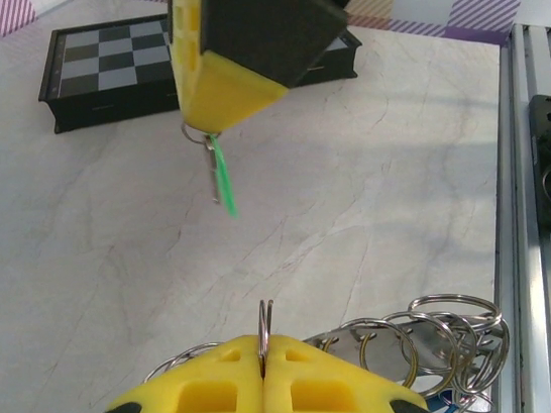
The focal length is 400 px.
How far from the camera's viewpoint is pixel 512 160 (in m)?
0.381

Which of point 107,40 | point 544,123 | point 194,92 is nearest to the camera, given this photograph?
point 194,92

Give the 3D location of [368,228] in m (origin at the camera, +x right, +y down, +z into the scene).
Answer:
(0.075, 0.018, 0.322)

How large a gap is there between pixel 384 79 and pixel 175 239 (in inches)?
12.94

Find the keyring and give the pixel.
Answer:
(428,334)

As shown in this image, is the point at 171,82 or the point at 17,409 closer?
the point at 17,409

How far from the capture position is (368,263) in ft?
0.980

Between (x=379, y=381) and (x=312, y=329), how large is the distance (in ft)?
0.652

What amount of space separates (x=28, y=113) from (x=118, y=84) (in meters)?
0.130

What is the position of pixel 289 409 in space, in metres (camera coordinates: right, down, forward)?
(0.002, 0.032, 0.062)

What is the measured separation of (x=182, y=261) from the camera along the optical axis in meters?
0.302

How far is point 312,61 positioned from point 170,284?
0.203 metres

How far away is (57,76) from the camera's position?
426 mm

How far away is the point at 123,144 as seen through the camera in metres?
0.403

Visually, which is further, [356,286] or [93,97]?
[93,97]

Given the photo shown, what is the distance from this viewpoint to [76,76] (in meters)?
0.425

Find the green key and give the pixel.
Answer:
(224,180)

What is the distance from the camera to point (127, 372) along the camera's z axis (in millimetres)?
242

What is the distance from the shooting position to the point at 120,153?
39.3 centimetres
